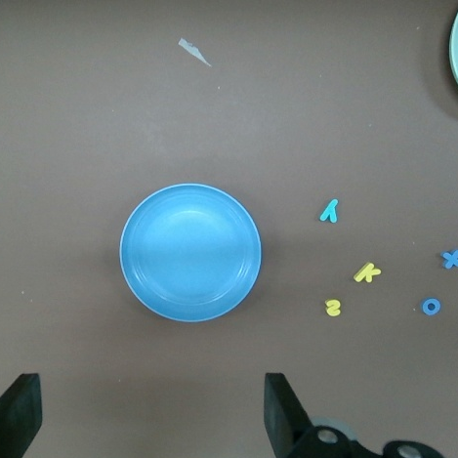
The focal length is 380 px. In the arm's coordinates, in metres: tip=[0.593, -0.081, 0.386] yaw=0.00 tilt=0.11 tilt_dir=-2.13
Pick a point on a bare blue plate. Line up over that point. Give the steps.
Bare blue plate: pixel (190, 251)
Spot straight below the gripper: (186, 232)
Error right in the picture ~ 0.006 m
Error up in the picture ~ -0.028 m
Picture right, in the arm's axes = (cos(yaw), sin(yaw)) = (cos(0.00), sin(0.00)) = (1.000, 0.000)
Picture up, in the arm's axes = (-sin(yaw), cos(yaw)) = (0.000, 1.000)
Move = error right * picture right + error up * picture up = 0.006 * (1.000, 0.000) + (-0.028) * (0.000, 1.000) = (0.006, -0.028) m
New position = tip + move = (0.593, -0.081) + (0.006, -0.028) = (0.599, -0.109) m
Distance to move = sqrt(0.006**2 + (-0.028)**2) = 0.029 m
Already lined up (within 0.02 m)? 0.029 >= 0.02, so no
